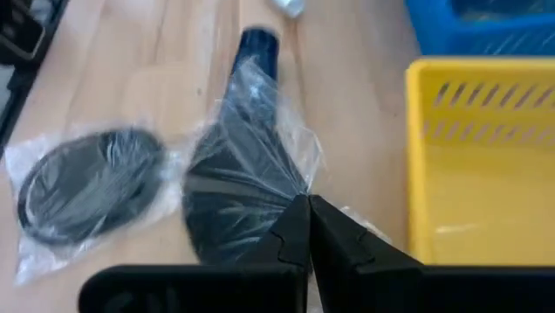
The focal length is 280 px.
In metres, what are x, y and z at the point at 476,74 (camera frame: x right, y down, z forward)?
(0.083, -0.034, 0.117)

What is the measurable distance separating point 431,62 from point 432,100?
0.065 ft

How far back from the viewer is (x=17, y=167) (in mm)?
203

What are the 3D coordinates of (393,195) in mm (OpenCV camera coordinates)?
(64, 21, 154)

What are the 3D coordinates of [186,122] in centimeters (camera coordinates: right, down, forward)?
(-6.4, -2.4, 19.8)

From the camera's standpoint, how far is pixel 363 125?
6.93 inches

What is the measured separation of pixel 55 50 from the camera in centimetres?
25.7

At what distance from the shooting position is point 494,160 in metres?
0.150

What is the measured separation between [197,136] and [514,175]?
18.5cm

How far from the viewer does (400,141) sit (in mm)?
168

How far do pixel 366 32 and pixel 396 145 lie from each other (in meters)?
0.096

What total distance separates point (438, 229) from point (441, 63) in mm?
81

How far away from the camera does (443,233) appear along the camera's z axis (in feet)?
0.461

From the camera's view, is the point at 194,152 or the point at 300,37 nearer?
the point at 194,152

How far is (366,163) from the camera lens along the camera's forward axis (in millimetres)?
164

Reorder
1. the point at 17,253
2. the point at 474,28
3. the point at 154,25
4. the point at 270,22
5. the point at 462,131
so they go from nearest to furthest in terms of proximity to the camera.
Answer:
the point at 474,28
the point at 462,131
the point at 17,253
the point at 270,22
the point at 154,25

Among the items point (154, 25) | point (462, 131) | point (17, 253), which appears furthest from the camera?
point (154, 25)

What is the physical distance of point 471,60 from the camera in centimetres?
11.6

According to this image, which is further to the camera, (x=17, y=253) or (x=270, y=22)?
(x=270, y=22)

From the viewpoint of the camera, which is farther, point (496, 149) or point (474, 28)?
point (496, 149)

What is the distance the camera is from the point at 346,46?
207 millimetres

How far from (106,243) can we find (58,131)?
0.106 m

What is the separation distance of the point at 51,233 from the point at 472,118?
0.249m
